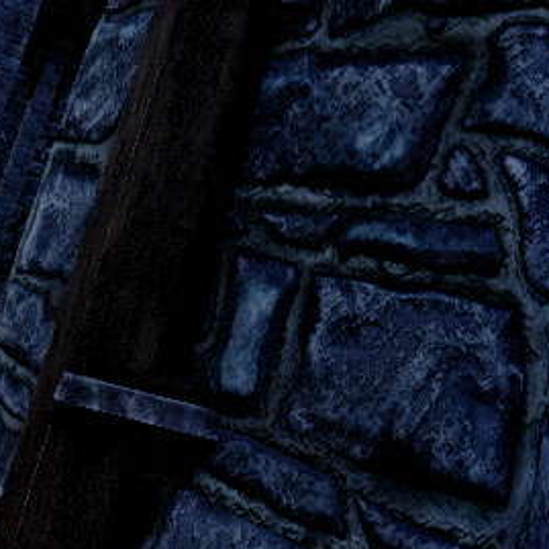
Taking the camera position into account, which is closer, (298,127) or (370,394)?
(370,394)

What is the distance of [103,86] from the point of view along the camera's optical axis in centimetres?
267

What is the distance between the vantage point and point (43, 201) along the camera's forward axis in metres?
2.84

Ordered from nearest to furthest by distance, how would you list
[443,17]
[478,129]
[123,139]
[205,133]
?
[478,129] < [443,17] < [205,133] < [123,139]

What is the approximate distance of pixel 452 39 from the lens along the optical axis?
1321mm

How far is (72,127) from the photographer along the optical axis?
2.80 metres

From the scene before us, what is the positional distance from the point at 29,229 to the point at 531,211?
2227mm

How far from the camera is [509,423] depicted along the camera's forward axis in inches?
46.4

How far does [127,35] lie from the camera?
2.61 m

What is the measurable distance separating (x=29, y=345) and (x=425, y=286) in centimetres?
174

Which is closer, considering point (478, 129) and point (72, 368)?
point (478, 129)

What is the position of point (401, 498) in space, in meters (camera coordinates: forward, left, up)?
(1.27, -0.24, -0.39)

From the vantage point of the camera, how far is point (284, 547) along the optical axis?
4.84 feet

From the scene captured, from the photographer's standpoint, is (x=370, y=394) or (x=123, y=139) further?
(x=123, y=139)

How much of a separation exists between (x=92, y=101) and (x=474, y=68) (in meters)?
1.85

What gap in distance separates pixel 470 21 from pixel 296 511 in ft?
3.52

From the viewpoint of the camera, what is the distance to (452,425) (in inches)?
47.9

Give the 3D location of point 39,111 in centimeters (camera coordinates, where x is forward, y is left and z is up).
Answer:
(1575, 518, 383)

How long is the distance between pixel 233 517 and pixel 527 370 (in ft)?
2.48

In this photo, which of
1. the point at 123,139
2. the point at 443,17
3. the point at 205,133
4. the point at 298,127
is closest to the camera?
the point at 443,17

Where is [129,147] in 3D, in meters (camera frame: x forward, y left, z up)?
(2.34, 0.48, 0.45)

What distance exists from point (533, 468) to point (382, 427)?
11.4 inches

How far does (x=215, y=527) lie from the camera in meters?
1.65
